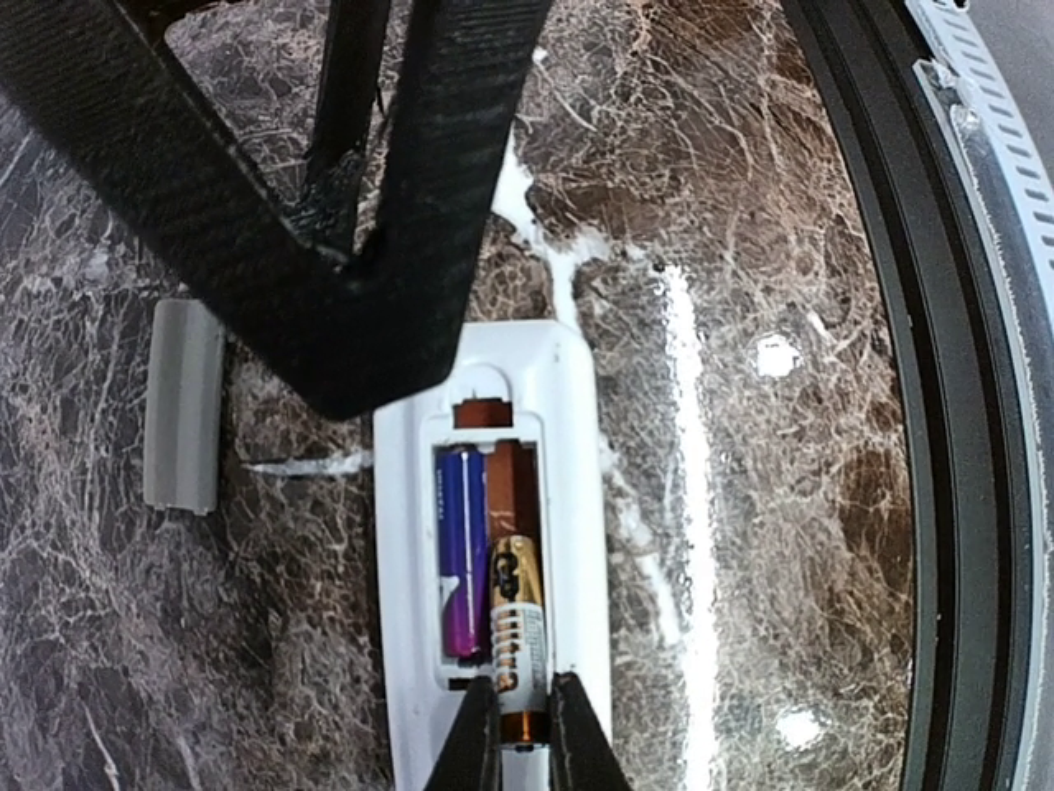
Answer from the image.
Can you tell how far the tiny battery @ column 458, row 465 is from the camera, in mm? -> Depth: 114mm.
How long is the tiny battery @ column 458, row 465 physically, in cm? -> close to 4.3cm
